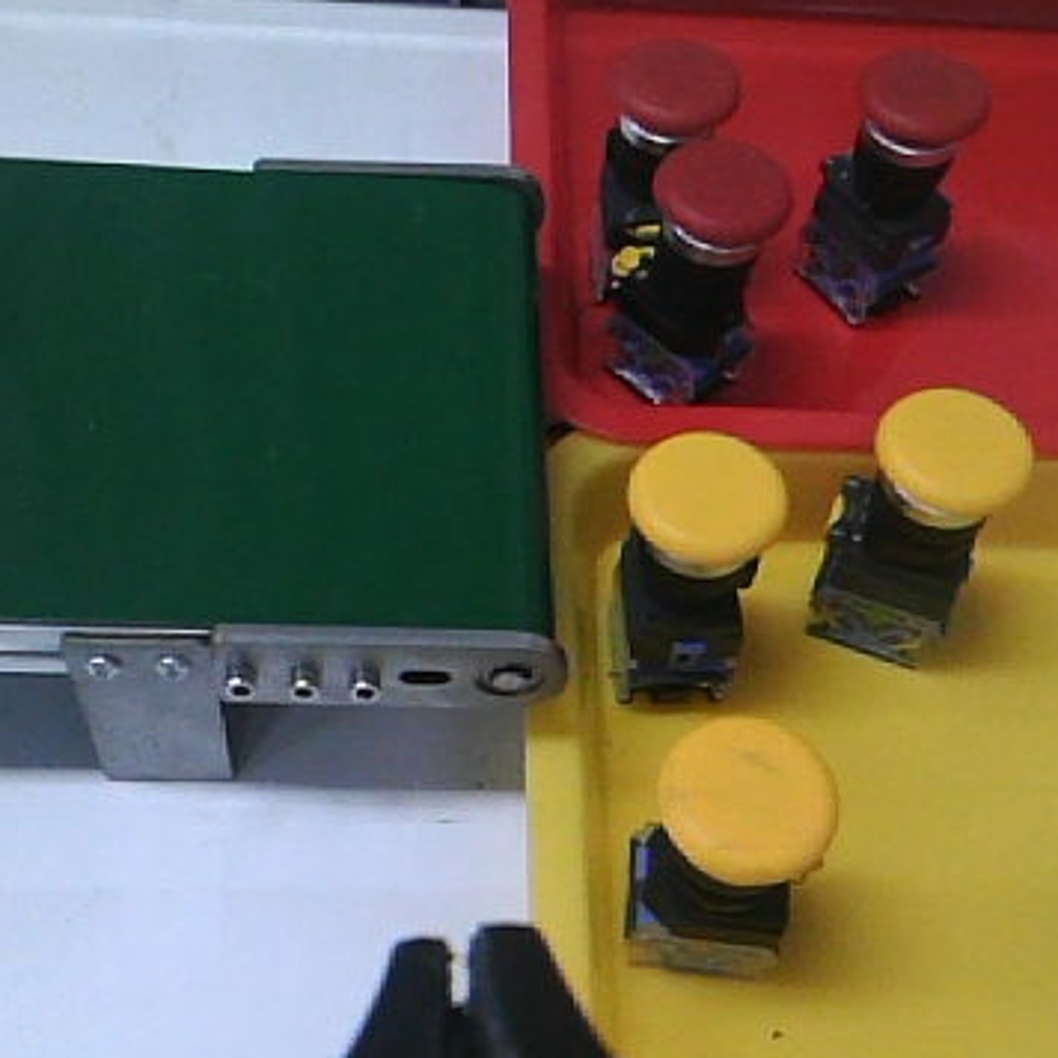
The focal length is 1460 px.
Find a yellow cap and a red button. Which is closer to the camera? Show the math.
Yellow cap: at (750, 800), depth ≈ 30.2 cm
Red button: at (679, 87), depth ≈ 41.7 cm
Compare the depths: 30.2 < 41.7
Answer: yellow cap
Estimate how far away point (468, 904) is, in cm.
37.0
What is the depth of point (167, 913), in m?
0.364
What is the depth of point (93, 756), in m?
0.385
